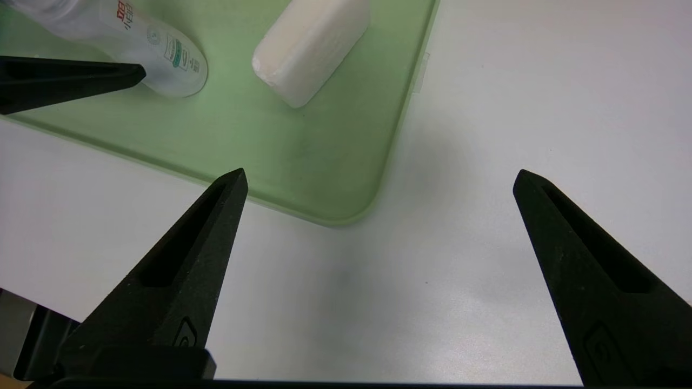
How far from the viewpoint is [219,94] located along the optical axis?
0.914 ft

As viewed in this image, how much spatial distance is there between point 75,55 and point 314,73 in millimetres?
232

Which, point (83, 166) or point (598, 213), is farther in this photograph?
point (83, 166)

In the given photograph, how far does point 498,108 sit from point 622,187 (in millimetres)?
94

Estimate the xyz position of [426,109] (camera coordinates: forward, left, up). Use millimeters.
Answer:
(252, -56, 62)

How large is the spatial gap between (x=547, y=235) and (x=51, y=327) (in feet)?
1.320

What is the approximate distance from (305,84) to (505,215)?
0.533ft

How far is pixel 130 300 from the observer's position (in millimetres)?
68

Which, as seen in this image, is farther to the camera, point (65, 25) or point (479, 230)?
point (479, 230)

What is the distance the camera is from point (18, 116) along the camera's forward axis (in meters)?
0.312

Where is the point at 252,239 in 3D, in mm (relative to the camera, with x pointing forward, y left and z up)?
(268, 73, -32)

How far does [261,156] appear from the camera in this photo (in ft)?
0.883

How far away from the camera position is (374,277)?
9.85 inches

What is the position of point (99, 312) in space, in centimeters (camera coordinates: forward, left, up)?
(6.5, 4.7, -2.2)

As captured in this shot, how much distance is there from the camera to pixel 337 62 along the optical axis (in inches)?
9.99

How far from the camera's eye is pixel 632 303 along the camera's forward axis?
0.225 feet

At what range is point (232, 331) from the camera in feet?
0.872

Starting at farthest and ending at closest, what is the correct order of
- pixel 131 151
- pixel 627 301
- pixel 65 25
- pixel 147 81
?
pixel 131 151 > pixel 147 81 > pixel 65 25 > pixel 627 301

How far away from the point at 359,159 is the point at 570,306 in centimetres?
18.5

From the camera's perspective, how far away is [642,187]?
8.83 inches

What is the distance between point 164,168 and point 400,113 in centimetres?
18.8

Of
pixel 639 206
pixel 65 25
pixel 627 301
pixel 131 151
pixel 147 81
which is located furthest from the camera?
pixel 131 151

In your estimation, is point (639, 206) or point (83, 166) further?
point (83, 166)
